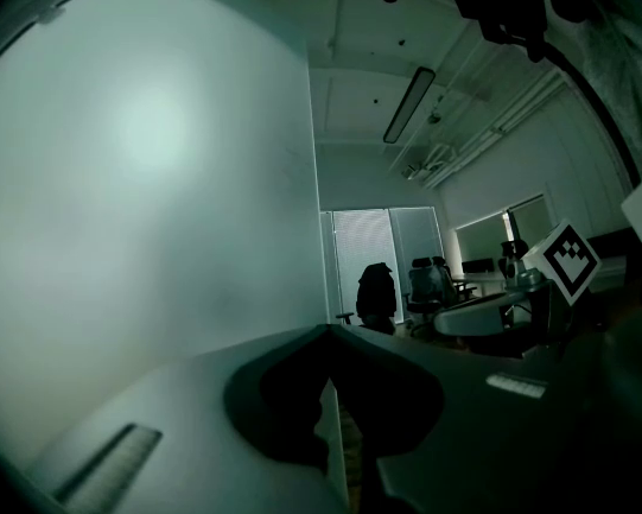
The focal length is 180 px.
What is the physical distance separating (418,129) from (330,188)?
1976 millimetres

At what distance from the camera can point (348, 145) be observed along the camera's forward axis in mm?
3405

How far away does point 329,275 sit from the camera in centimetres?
319.2

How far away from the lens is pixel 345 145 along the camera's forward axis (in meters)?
3.395

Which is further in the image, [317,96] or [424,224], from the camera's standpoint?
[424,224]

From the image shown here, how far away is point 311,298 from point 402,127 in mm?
2682

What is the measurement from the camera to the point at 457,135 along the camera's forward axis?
2.448 meters

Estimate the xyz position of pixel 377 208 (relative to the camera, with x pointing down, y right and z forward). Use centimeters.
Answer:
(-96.8, 114.3, 336.4)

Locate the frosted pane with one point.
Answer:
[150, 200]

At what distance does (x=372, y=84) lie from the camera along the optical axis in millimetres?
1832

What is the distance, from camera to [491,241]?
2381 millimetres

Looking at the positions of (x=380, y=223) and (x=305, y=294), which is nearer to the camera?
(x=305, y=294)

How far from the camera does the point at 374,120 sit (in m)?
2.592

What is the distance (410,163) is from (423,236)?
1.710 meters

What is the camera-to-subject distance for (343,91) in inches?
77.57

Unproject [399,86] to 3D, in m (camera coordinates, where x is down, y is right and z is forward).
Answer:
(-2.526, 1.164, 1.807)

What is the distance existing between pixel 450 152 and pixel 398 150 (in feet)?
4.079

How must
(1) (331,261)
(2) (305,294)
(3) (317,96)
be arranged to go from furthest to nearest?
(1) (331,261) > (3) (317,96) > (2) (305,294)
